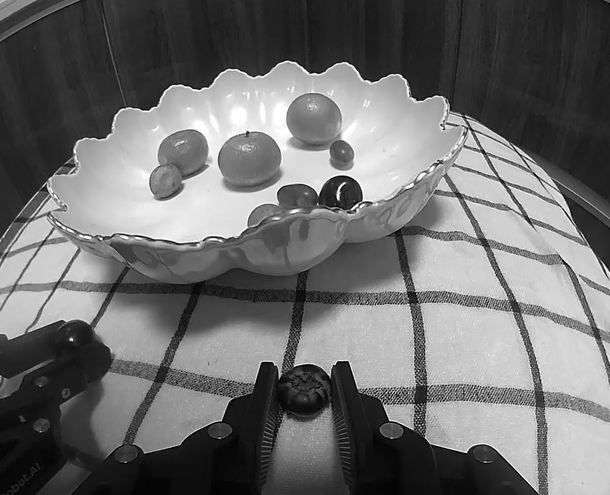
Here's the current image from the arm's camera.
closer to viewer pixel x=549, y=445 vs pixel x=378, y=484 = pixel x=378, y=484
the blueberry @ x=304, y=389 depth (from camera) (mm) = 112
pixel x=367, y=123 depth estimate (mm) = 263
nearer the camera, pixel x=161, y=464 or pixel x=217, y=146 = pixel x=161, y=464
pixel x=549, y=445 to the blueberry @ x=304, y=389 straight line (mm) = 116
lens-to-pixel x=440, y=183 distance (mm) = 234
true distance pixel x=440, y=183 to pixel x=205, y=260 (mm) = 197
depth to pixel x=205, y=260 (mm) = 117
